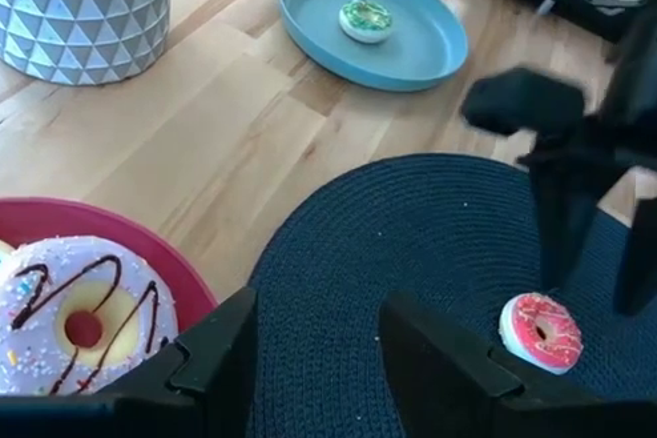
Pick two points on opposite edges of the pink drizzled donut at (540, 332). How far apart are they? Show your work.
Actual span ≈ 5.0 cm
Edges: (503, 311), (582, 351)
Span in pixels = √((582 - 503)² + (351 - 311)²) = 89 px
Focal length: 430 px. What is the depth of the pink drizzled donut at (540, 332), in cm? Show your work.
Distance = focal length × actual span / span in pixels = 430 × 5.0 / 89 = 24.2 cm
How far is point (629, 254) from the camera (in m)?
0.243
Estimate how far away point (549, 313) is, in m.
0.265
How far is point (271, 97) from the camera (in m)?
0.337
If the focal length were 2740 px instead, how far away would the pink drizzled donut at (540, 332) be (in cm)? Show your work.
Distance = focal length × actual span / span in pixels = 2740 × 5.0 / 89 = 153.9 cm
